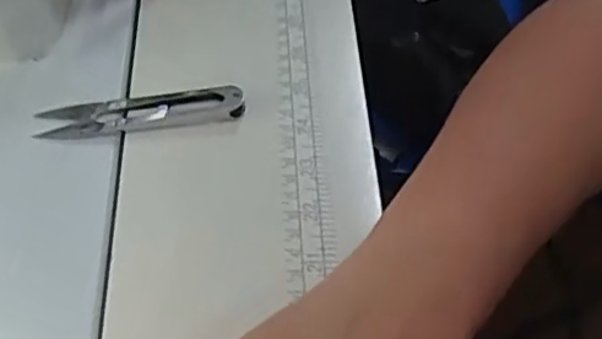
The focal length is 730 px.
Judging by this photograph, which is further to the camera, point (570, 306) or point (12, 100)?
point (570, 306)

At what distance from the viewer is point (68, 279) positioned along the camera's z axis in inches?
12.13

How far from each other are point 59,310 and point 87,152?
0.271 feet

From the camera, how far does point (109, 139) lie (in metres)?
0.352

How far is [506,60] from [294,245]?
0.440 ft

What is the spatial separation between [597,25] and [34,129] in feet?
0.897

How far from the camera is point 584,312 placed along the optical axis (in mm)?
700

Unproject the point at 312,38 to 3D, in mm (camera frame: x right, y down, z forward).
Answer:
(6, -72, 403)

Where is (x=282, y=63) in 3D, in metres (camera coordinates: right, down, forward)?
(-0.010, -0.057, 0.390)

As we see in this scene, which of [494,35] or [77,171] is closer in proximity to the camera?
[77,171]

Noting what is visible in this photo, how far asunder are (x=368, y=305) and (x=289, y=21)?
0.689 feet

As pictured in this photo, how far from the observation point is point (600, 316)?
70.2cm

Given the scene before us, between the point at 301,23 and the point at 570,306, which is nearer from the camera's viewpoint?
the point at 301,23

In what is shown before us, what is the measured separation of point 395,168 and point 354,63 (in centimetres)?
17.3

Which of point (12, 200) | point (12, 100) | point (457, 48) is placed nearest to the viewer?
point (12, 200)

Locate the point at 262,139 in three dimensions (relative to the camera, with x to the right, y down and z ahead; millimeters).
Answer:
(-19, -15, 356)

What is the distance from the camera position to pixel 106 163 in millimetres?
344

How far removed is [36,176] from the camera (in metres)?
0.340

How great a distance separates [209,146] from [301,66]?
7.3 cm

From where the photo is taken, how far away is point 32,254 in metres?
0.317

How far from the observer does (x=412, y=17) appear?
563 mm

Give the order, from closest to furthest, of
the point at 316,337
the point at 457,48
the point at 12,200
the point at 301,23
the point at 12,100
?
the point at 316,337 → the point at 12,200 → the point at 12,100 → the point at 301,23 → the point at 457,48

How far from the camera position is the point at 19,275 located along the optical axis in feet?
1.020
